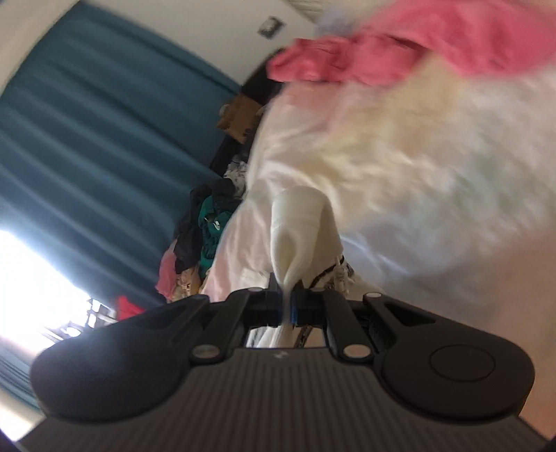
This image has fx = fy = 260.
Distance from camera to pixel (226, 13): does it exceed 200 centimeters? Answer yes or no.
No
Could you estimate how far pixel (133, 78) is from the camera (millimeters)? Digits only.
1373
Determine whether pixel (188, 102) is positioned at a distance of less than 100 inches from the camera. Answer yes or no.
Yes
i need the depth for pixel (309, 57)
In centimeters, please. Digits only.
59.3
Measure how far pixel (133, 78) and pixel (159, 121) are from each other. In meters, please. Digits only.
0.401
